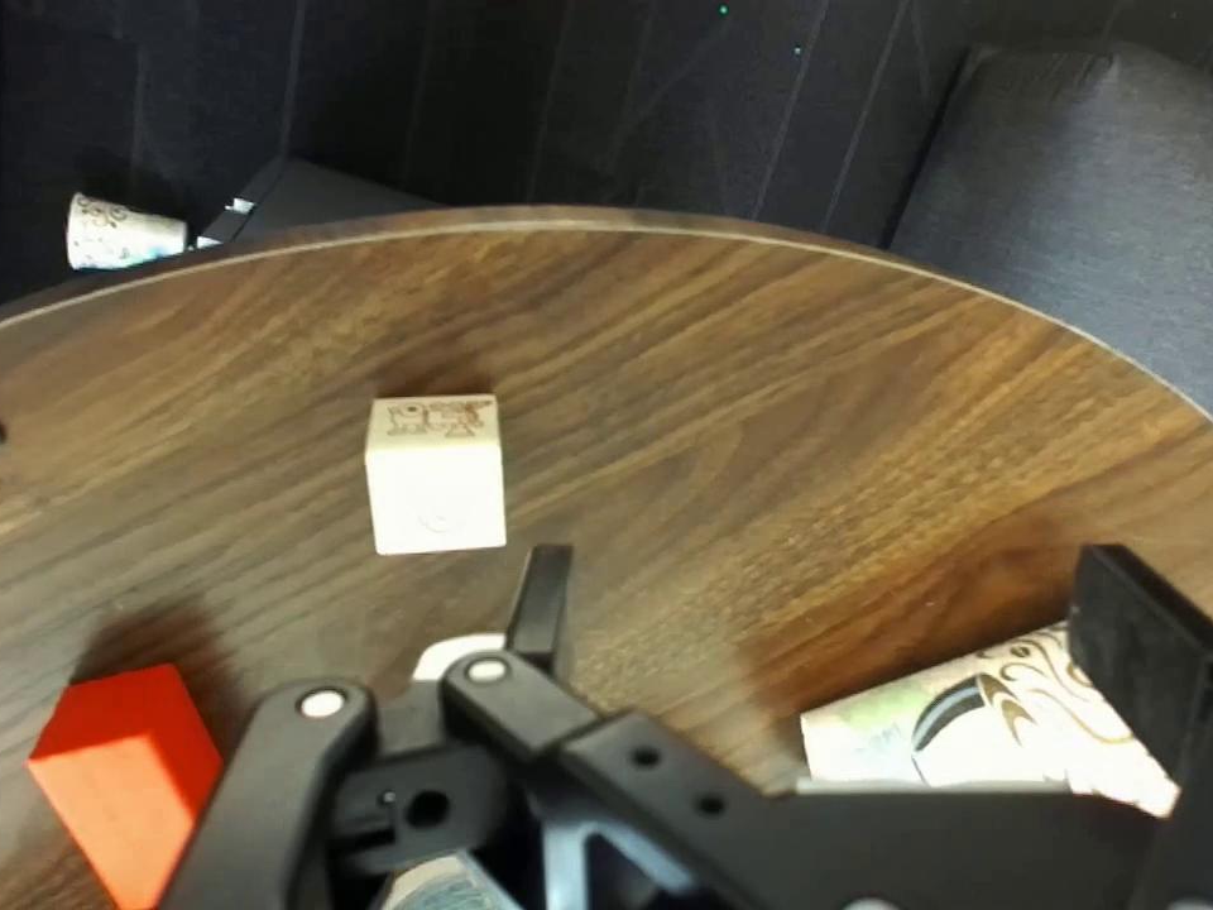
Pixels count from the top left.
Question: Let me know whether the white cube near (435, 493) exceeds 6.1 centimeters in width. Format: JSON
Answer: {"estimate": false}

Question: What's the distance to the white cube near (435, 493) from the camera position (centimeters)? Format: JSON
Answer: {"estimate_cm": 21.8}

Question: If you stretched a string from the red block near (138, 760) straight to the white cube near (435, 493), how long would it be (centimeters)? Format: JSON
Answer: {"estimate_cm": 10.4}

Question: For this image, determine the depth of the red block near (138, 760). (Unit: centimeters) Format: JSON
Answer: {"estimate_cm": 23.3}

